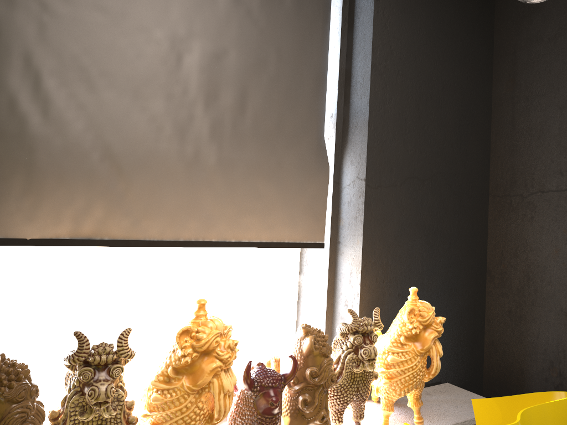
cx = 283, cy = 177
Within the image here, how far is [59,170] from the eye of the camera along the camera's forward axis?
198 cm

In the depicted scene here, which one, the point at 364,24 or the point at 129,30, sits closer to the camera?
the point at 129,30

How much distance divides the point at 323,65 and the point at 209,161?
92 cm

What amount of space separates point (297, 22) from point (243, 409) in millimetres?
1933

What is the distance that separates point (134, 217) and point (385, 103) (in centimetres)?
148

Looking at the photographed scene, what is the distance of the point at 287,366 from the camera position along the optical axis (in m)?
2.93

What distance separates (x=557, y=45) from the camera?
2953 millimetres

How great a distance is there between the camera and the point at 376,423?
7.55ft

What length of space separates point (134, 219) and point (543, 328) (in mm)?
2407

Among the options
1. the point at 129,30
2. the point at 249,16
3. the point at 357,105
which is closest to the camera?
the point at 129,30

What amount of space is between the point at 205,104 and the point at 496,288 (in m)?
2.19

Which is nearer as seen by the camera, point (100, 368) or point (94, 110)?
point (100, 368)

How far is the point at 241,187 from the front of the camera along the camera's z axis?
247cm

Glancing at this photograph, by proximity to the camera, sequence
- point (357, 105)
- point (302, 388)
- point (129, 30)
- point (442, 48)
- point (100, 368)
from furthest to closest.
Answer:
point (442, 48) → point (357, 105) → point (129, 30) → point (302, 388) → point (100, 368)

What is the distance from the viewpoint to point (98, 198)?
2.08m

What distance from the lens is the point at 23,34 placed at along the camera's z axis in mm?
1927

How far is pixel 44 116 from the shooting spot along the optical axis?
1.96 meters

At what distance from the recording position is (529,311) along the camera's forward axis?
2.96 metres

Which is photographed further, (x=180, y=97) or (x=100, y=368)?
(x=180, y=97)

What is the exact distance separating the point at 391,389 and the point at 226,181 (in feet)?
4.01

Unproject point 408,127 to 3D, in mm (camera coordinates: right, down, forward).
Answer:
(724, -287, 2838)

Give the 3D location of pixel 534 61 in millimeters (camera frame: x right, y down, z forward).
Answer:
(1570, -723, 3070)

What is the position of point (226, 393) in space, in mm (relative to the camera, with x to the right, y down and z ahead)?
(-188, 710, 1607)
